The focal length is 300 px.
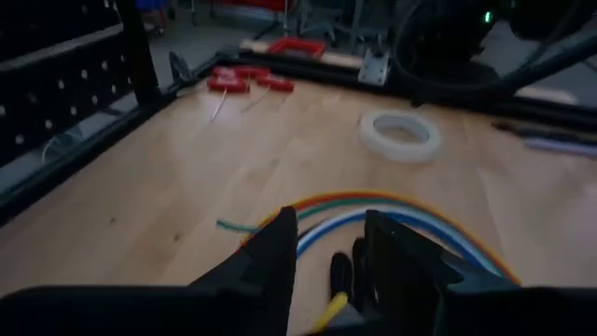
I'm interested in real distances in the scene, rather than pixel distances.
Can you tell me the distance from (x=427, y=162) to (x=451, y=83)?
21.9cm

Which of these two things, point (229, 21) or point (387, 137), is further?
point (229, 21)

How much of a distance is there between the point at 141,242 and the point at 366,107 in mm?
400

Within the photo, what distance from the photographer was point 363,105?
531 millimetres

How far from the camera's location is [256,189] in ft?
1.15

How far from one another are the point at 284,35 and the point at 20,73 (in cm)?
328.1

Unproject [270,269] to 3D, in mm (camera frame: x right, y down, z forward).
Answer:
(-6, 21, 64)

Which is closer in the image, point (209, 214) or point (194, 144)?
point (209, 214)

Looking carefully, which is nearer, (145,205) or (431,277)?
(431,277)

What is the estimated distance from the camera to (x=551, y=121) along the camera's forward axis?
20.14 inches

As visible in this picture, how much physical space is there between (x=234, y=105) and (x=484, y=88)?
433 millimetres

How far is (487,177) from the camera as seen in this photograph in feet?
1.30

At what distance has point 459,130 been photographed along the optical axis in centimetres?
48.9

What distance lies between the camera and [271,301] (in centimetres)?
6.6

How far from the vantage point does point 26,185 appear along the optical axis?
0.31 meters

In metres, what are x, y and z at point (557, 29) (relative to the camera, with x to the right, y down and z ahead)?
(0.228, -0.125, 0.266)

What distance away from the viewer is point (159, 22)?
322.4 centimetres

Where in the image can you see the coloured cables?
(401, 210)
